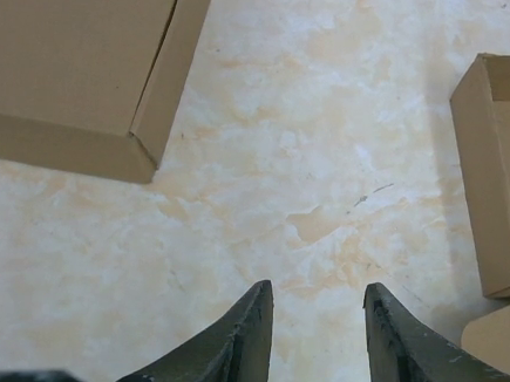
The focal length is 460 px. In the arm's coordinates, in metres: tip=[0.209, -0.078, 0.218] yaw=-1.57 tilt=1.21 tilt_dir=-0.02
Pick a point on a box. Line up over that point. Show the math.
Box: at (66, 52)
Going straight down, the gripper lands at: (312, 353)
Gap right in the image ~ -0.185 m
Gap up in the image ~ 0.206 m
Image right, in the arm's axes = (cos(yaw), sin(yaw)) = (cos(-1.57), sin(-1.57)) = (0.001, -1.000)
Image up, in the arm's axes = (-sin(yaw), cos(yaw)) = (1.000, 0.001)
Move = gap right * image right + gap up * image up = -0.185 * (0.001, -1.000) + 0.206 * (1.000, 0.001) = (0.206, 0.185) m
Goal = tip + move = (0.209, -0.078) + (0.206, 0.185) = (0.415, 0.107) m
Distance to move = sqrt(0.206**2 + 0.185**2) = 0.277 m
Lined up already (within 0.02 m)? 0.277 >= 0.02, so no
